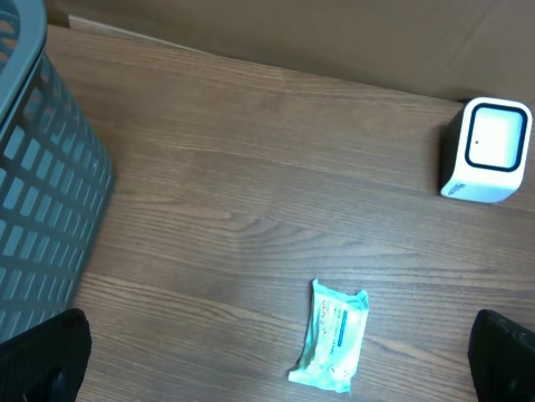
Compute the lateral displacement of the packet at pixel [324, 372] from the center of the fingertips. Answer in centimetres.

6.1 to the right

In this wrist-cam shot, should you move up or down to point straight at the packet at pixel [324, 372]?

down

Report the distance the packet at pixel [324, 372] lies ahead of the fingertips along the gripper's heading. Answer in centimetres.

22.6

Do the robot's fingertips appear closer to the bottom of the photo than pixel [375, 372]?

no

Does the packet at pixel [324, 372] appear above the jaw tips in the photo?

no

